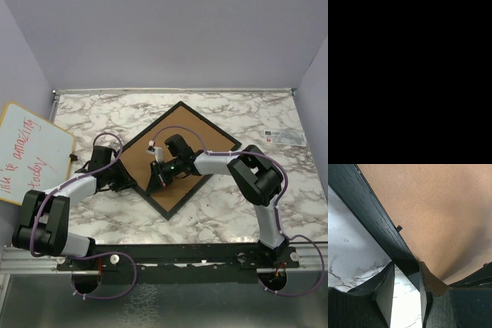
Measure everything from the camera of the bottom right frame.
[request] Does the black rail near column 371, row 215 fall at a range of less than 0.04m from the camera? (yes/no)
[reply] No.
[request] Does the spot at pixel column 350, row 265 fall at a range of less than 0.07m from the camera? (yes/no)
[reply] No.
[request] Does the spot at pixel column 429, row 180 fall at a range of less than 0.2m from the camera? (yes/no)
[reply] Yes.
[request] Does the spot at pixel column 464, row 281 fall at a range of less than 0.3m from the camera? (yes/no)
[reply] Yes.
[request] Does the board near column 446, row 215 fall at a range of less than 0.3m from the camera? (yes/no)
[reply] Yes.
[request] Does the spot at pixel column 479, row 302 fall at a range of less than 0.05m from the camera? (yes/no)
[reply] Yes.
